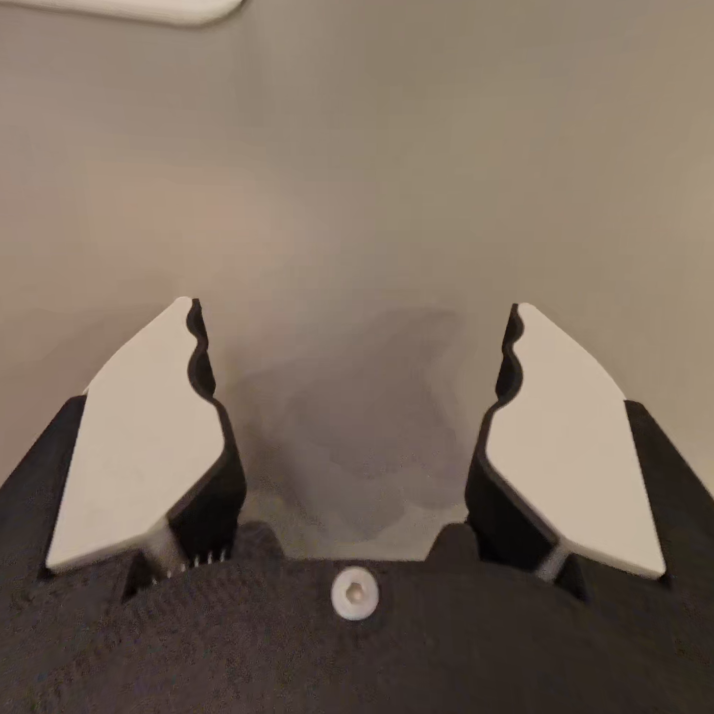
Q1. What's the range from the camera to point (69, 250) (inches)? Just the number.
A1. 6.6

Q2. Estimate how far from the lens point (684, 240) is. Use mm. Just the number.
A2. 163

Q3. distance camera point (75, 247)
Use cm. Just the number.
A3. 16.9

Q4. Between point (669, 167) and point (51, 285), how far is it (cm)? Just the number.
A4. 27.8

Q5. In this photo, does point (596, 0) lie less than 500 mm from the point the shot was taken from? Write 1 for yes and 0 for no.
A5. 1

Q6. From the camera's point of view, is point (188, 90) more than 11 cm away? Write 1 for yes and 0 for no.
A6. 1

